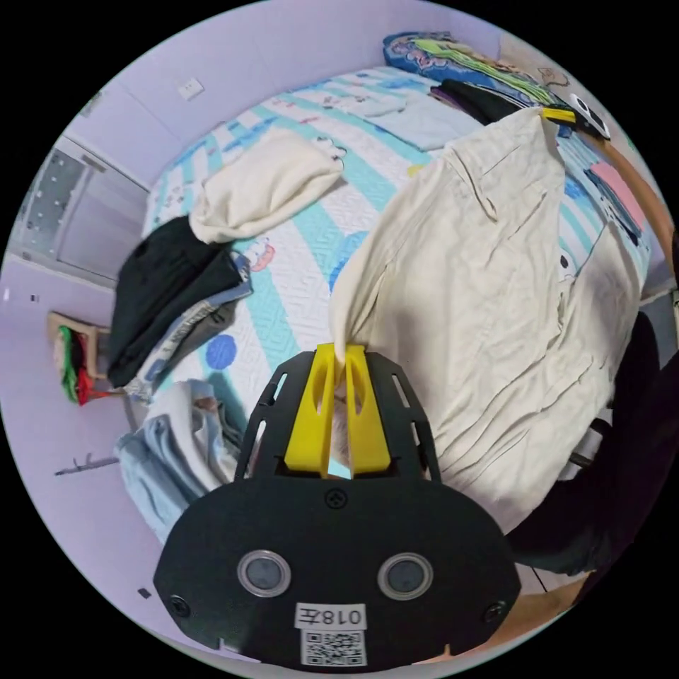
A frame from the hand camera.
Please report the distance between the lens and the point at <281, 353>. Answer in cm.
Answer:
35.0 cm
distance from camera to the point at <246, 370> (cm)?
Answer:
35.9 cm
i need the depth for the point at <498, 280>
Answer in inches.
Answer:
11.1 in
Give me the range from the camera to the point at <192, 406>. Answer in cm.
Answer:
26.3 cm
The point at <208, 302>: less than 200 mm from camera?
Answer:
no
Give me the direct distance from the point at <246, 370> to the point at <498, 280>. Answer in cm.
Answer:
50.6 cm
